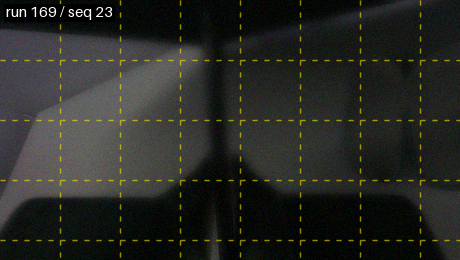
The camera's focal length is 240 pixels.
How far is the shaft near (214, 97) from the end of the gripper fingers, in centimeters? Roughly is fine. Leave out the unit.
5
